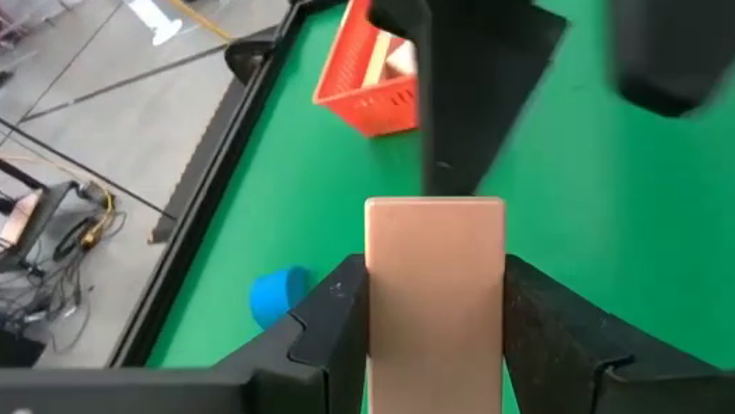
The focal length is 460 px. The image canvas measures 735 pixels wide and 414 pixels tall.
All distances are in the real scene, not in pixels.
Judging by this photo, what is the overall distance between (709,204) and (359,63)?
26.0cm

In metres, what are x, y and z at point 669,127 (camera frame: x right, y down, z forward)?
(0.167, -0.044, 0.241)

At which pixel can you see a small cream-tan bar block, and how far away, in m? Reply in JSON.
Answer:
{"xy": [434, 305], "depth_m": 0.098}

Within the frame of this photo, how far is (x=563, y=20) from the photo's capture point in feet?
0.440

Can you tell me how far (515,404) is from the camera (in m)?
0.205

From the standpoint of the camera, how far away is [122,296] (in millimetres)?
1911

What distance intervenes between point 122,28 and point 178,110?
2143 millimetres

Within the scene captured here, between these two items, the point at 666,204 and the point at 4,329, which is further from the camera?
the point at 4,329

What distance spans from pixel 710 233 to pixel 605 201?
50mm

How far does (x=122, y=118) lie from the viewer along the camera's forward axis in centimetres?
305.1

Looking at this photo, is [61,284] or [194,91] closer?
[61,284]

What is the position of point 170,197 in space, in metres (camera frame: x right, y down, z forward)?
(-0.925, -0.046, 2.182)

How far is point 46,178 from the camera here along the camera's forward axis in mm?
2961

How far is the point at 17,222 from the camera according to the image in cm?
249.8

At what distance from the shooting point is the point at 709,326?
18.3cm

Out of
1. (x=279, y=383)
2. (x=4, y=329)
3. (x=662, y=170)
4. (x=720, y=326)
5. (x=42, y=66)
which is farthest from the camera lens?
(x=42, y=66)

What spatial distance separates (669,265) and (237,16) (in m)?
3.382

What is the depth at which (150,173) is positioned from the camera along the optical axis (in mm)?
2421
